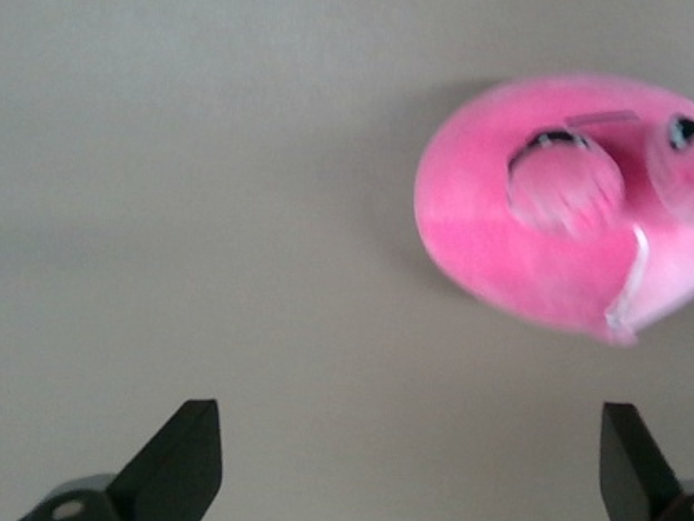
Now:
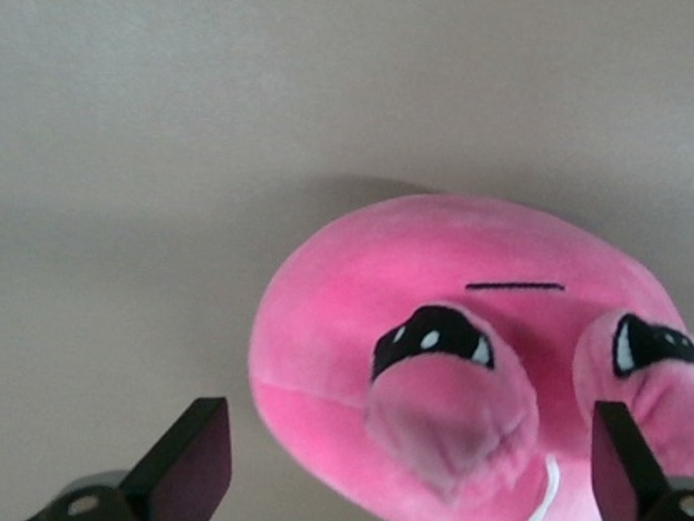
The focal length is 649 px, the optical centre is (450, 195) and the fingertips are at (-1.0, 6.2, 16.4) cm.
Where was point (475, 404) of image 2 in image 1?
[578, 164]
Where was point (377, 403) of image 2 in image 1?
[515, 185]
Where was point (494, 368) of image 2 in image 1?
[589, 149]
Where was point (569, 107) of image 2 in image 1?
[636, 0]
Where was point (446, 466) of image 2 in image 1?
[564, 204]
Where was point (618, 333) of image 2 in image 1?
[670, 122]
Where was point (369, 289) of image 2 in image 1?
[497, 134]
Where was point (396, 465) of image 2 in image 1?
[531, 238]
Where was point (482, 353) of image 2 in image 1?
[580, 143]
